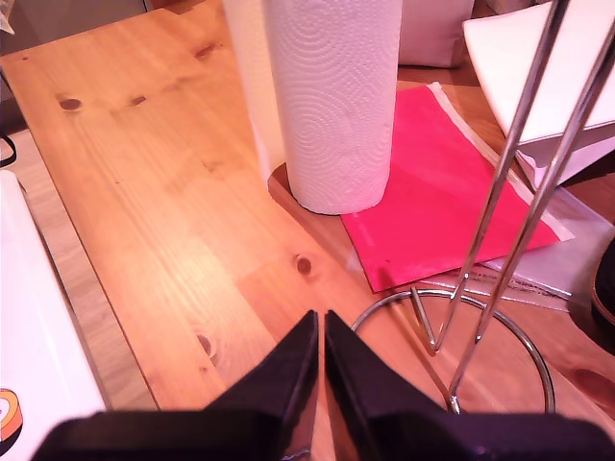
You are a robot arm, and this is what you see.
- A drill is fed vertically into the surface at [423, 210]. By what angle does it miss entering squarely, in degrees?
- 2°
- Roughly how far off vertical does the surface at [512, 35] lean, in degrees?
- 75°
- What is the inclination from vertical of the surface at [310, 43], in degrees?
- 3°
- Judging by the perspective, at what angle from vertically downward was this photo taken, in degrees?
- 42°
